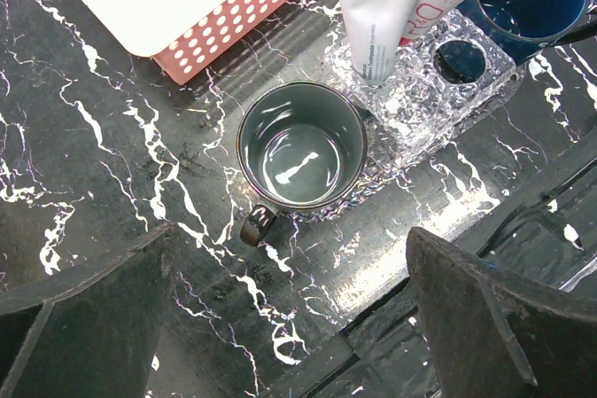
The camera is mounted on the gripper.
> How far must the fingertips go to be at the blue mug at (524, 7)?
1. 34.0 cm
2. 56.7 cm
1. 34.0 cm
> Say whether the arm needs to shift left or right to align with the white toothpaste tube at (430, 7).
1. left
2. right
2. right
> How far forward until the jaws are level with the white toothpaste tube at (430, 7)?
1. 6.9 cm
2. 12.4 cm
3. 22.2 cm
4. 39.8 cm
2. 12.4 cm
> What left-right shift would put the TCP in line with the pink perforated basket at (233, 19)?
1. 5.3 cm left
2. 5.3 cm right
1. 5.3 cm left
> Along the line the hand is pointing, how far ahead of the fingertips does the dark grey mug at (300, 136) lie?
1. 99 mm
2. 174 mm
2. 174 mm
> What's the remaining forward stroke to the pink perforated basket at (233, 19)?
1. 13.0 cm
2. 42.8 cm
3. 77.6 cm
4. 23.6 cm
4. 23.6 cm
